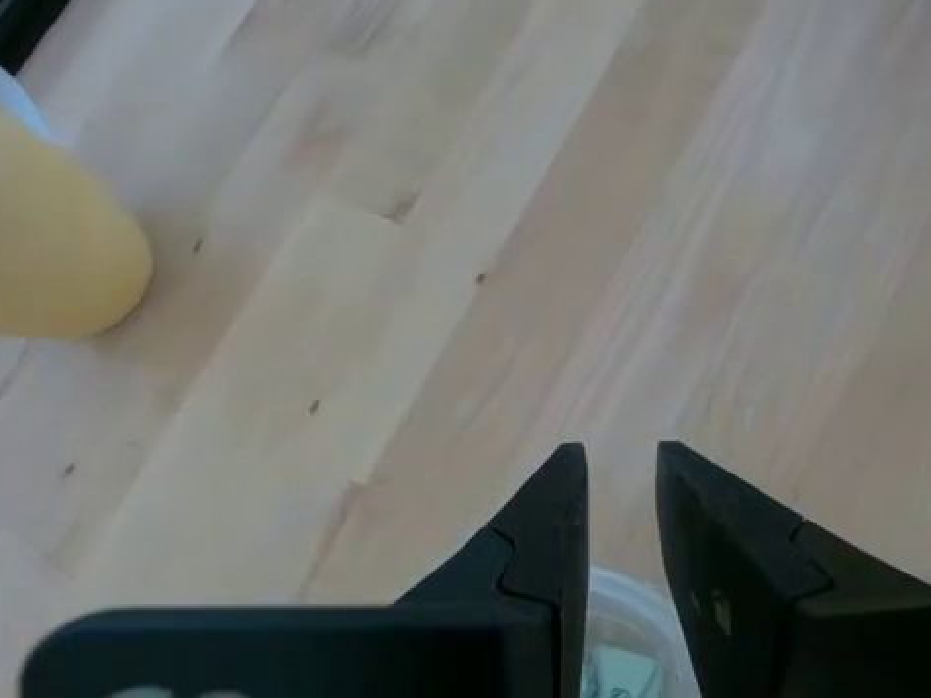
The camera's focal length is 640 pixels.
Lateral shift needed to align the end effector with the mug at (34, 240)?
Probably 0.198 m left.
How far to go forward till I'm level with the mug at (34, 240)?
About 0.128 m, forward only.
